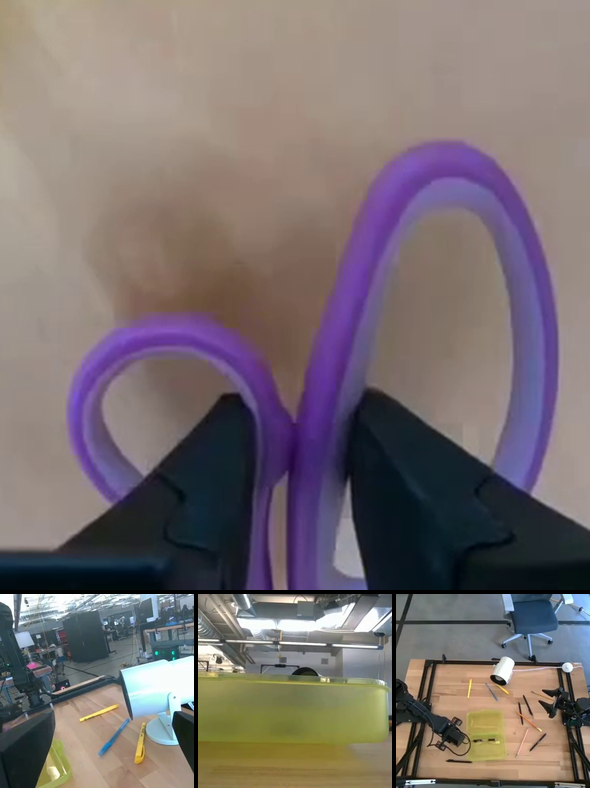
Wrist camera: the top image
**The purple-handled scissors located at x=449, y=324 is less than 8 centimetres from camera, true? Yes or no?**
No.

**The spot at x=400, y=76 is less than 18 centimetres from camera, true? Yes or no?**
Yes.

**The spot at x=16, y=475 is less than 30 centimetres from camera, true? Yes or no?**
Yes.

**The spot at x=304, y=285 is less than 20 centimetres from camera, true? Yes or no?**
Yes.

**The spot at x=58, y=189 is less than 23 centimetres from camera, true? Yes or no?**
Yes.

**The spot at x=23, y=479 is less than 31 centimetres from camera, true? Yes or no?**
Yes.

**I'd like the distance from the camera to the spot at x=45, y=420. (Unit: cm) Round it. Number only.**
13

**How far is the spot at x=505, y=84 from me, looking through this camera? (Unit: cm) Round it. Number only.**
12

